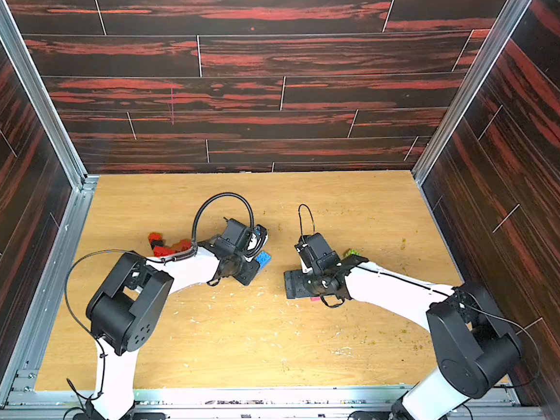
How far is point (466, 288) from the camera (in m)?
0.495
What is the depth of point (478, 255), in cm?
96.5
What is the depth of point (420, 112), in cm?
105.7
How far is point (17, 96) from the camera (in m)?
0.928
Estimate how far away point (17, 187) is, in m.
0.912
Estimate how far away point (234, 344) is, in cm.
87.8
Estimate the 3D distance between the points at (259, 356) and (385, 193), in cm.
70.6
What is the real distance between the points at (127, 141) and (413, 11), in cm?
84.7
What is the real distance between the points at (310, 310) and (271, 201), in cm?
39.4
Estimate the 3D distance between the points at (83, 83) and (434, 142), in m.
1.059
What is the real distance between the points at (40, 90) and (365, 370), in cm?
110.6
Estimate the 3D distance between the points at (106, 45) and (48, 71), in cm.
19.0
